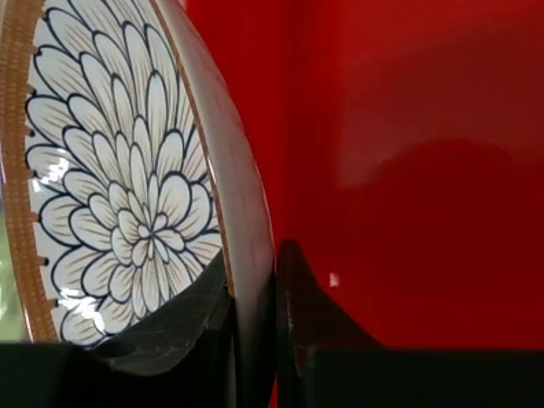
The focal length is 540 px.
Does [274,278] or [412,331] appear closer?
[274,278]

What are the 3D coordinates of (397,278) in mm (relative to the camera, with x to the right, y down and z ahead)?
(66, 39, 284)

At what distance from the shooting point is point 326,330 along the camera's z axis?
84 millimetres

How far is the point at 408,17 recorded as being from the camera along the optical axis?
0.293 metres

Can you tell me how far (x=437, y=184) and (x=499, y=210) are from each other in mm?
34

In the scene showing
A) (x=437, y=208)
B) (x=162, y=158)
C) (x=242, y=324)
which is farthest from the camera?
(x=437, y=208)

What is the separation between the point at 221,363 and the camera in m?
0.067

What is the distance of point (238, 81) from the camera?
30.1cm

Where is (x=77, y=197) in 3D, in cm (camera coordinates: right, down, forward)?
(-8.6, -0.3, 24.1)

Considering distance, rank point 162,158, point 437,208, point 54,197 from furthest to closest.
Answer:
point 437,208 > point 54,197 > point 162,158

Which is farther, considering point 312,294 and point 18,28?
point 18,28

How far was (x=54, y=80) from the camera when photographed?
22.2cm

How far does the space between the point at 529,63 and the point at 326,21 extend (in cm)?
12.6

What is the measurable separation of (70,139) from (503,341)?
0.704 ft

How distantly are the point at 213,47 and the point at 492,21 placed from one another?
0.475 ft

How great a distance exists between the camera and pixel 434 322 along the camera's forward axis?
26.9 centimetres

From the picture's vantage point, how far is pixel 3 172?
25.7 cm

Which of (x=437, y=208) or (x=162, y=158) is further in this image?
(x=437, y=208)

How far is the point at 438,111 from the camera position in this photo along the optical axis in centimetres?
27.7

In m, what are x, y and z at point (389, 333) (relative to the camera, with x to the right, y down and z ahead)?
(0.062, 0.068, 0.284)

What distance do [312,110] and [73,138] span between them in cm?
14.7

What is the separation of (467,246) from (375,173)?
0.210 feet

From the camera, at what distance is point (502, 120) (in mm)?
256
